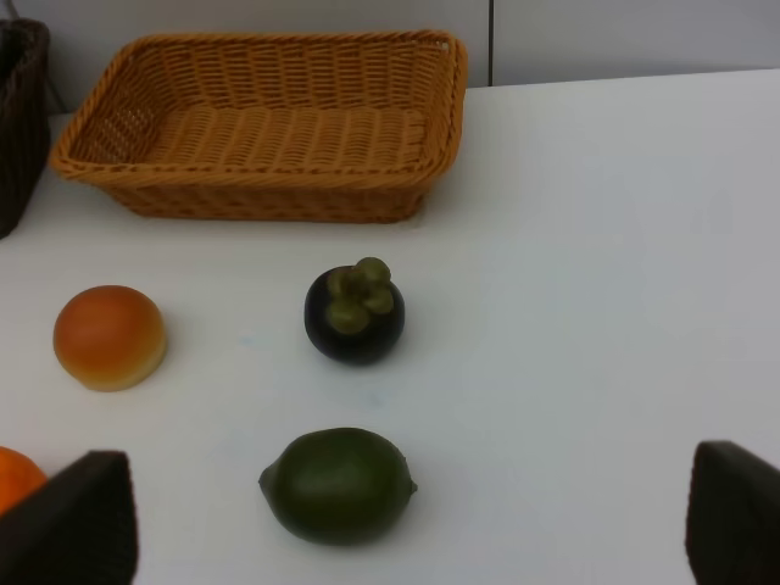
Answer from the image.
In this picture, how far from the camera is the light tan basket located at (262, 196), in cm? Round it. The depth is 53 cm.
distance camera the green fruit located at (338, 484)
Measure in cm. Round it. It's roughly 36 cm from the lens.
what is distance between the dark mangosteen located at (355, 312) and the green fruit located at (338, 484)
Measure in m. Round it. My estimate is 0.11 m.
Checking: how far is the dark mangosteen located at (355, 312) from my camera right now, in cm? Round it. About 44 cm from the camera.
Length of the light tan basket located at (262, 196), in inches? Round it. About 12 in.
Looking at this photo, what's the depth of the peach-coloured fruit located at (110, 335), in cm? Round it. The depth is 45 cm.
